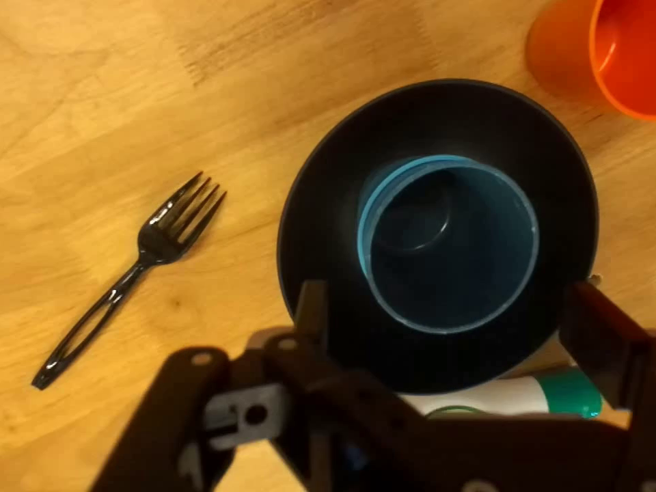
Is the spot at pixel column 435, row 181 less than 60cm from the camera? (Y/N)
Y
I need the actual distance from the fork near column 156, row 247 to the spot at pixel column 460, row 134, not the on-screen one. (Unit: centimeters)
Roughly 18.8cm.
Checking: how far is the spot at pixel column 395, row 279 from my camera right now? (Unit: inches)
Approximately 11.6in.
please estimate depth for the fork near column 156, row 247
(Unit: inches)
The camera is 11.8in from the fork near column 156, row 247.
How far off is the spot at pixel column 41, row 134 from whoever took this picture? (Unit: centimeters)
Close to 29.0cm.
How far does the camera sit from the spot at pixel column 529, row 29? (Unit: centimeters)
It's roughly 29.1cm from the lens.
